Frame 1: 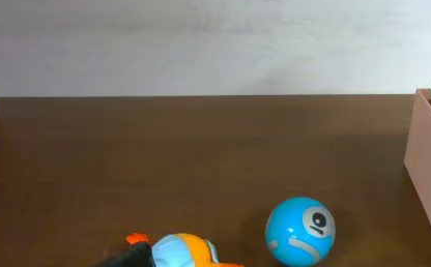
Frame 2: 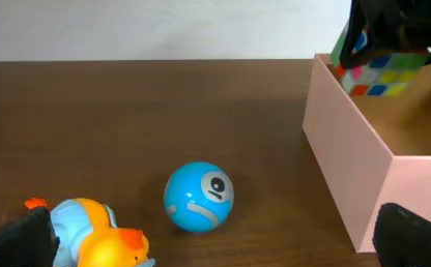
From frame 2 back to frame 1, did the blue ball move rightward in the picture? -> Yes.
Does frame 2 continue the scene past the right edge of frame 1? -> Yes.
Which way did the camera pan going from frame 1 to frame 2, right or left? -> Right.
